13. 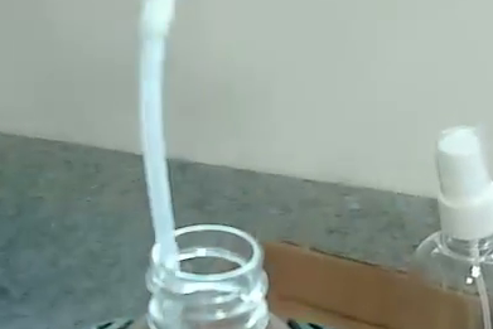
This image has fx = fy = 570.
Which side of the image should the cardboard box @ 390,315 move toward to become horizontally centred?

left

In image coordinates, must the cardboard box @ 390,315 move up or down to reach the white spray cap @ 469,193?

up

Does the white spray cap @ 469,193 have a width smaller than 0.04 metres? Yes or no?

yes

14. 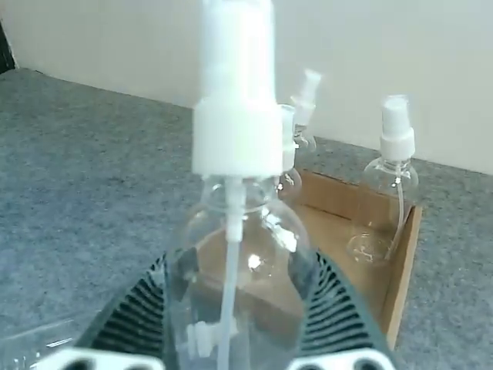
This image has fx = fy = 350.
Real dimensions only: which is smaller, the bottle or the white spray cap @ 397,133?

the white spray cap

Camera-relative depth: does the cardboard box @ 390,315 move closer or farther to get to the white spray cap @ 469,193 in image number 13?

closer

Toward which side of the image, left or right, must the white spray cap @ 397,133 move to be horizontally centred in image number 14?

left

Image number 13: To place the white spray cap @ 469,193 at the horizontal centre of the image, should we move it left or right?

left

